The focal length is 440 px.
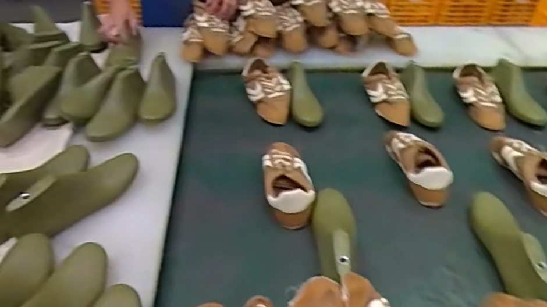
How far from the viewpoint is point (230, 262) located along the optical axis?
2.522 feet

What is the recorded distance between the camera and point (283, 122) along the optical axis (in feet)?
3.613

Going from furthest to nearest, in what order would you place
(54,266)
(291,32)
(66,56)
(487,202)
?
(291,32) → (66,56) → (487,202) → (54,266)

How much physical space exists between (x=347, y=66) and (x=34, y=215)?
2.946ft

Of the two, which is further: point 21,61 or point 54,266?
point 21,61

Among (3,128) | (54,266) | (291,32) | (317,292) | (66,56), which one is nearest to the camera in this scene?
(317,292)

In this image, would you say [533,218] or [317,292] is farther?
[533,218]

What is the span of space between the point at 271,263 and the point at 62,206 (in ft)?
1.212

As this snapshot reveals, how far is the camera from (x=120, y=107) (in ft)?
3.278

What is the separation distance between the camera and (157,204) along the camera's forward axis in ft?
2.709

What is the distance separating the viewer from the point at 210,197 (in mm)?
849

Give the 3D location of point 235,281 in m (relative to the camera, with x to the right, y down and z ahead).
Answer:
(-0.065, 0.220, 0.755)

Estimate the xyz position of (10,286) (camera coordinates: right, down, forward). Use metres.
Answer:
(-0.369, 0.186, 0.614)

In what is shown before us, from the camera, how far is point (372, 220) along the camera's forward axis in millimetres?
916

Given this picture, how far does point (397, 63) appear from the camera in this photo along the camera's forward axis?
51.29 inches

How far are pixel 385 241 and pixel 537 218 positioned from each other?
305mm

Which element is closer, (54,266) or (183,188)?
(54,266)

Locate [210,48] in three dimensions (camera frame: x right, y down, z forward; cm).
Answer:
(-17.4, -29.0, 120.9)

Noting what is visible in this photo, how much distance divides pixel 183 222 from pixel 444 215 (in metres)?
0.518

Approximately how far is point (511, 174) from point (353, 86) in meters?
0.451

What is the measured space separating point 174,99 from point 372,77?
0.542 m

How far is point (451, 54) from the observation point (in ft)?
4.350

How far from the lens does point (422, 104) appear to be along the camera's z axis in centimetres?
114.9
